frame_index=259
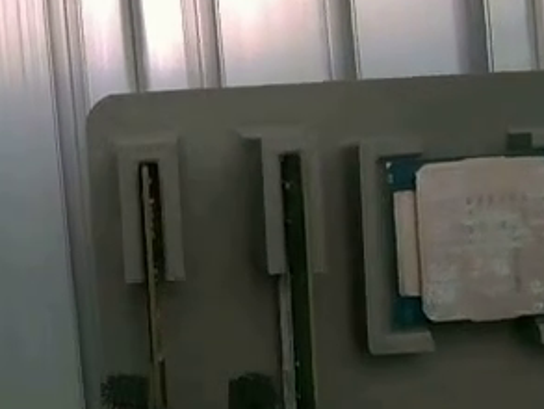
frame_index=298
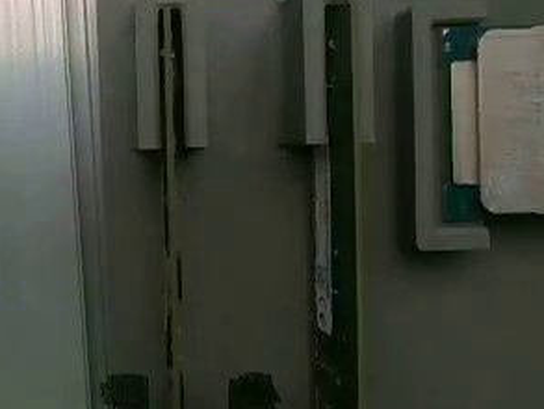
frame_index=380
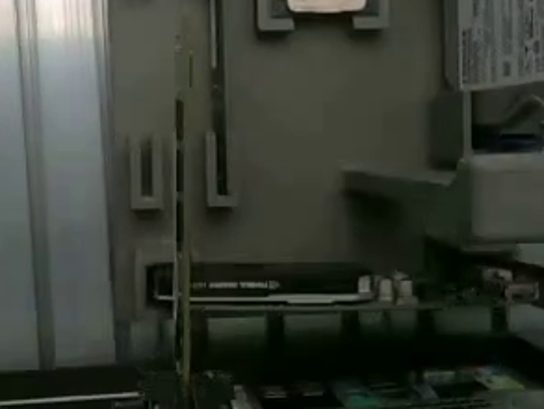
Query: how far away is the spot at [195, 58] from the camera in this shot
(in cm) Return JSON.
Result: {"result_cm": 35.8}
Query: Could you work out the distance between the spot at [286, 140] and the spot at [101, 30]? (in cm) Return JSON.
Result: {"result_cm": 10.8}
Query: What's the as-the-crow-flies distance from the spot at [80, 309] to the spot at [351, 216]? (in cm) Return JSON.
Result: {"result_cm": 14.4}
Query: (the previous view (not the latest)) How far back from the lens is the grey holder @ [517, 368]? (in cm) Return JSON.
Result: {"result_cm": 19.6}
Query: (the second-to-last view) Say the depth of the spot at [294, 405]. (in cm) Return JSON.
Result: {"result_cm": 18.5}
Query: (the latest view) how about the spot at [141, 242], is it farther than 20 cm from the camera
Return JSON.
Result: {"result": true}
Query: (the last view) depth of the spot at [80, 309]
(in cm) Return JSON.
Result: {"result_cm": 36.2}
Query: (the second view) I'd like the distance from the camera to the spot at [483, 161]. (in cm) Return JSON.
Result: {"result_cm": 17.6}
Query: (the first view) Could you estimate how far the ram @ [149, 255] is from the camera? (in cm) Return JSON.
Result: {"result_cm": 17.8}
